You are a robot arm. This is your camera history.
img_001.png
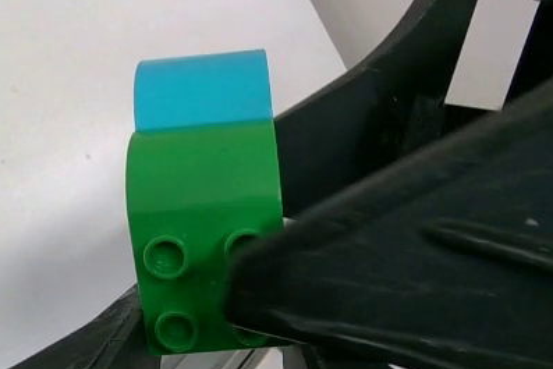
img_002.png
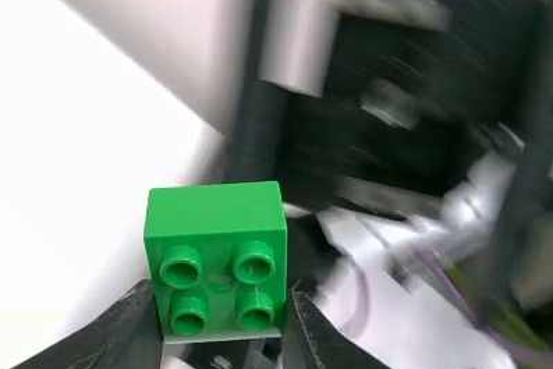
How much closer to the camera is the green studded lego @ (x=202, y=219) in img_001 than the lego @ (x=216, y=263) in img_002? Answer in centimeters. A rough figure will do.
2 centimetres.

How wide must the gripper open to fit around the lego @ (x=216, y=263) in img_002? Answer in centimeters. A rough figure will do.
3 centimetres.

